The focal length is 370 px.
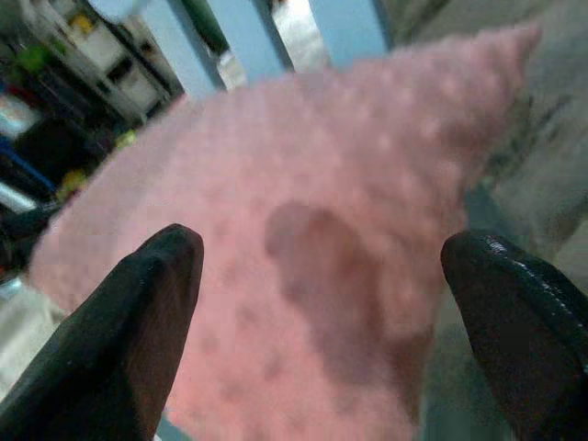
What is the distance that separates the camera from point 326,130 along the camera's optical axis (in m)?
0.17

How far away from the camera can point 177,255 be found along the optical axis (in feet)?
0.28

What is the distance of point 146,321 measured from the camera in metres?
0.07

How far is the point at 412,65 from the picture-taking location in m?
0.18

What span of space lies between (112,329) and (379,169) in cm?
11.6

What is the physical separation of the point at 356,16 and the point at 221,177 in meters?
0.14

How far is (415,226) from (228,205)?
0.08 m

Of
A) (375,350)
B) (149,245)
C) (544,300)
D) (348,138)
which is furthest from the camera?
(348,138)

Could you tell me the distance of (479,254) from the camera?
8.5cm

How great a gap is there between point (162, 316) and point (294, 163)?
106 mm

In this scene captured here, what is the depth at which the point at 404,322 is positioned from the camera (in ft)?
0.41

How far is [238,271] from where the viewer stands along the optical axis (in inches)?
5.86

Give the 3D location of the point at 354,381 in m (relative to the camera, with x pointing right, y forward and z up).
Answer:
(0.019, 0.119, -0.051)

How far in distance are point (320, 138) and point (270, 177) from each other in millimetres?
29

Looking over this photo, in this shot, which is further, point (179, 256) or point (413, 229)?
point (413, 229)

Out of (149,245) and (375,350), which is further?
(375,350)

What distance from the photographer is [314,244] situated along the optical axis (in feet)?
0.45

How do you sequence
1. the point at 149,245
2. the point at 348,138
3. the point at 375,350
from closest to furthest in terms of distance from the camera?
the point at 149,245 → the point at 375,350 → the point at 348,138

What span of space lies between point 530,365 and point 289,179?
0.11m

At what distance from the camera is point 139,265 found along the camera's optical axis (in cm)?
7.6

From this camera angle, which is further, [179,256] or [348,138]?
[348,138]

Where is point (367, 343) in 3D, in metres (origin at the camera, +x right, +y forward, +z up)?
(0.024, 0.122, -0.040)

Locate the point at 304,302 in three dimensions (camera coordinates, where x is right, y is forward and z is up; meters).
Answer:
(0.003, 0.131, -0.029)
